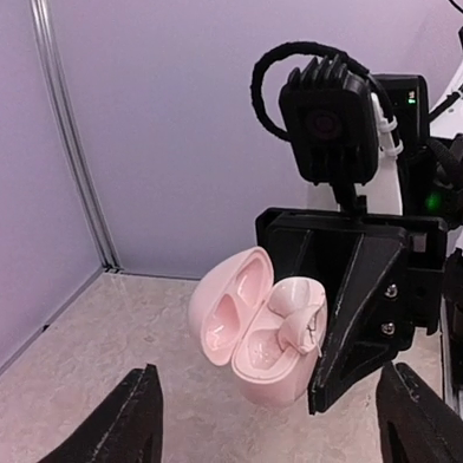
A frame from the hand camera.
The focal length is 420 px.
Q1. How far must the arm move sideways so the gripper is aligned with the pink charging case located at column 263, row 327? Give it in centimeters.
A1. 0.1 centimeters to the left

